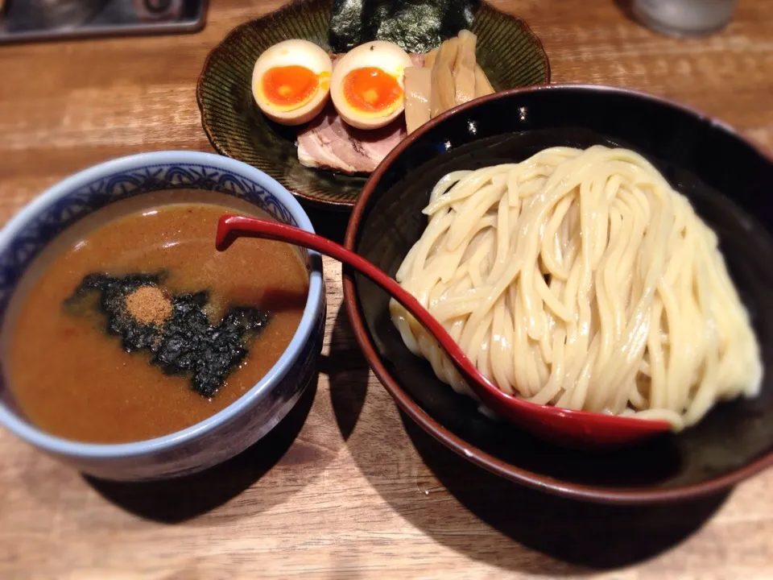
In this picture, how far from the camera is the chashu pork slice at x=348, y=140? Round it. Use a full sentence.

The chashu pork slice at x=348, y=140 has a depth from the camera of 41cm.

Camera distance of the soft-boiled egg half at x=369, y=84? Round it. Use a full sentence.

The soft-boiled egg half at x=369, y=84 has a depth from the camera of 42cm.

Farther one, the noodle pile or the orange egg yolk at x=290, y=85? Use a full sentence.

Of the noodle pile and the orange egg yolk at x=290, y=85, the one farther from the camera is the orange egg yolk.

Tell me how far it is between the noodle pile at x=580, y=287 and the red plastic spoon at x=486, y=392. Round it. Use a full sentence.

Measured point to point, the noodle pile at x=580, y=287 and the red plastic spoon at x=486, y=392 are 5cm apart.

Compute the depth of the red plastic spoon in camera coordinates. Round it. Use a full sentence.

The red plastic spoon has a depth from the camera of 28cm.

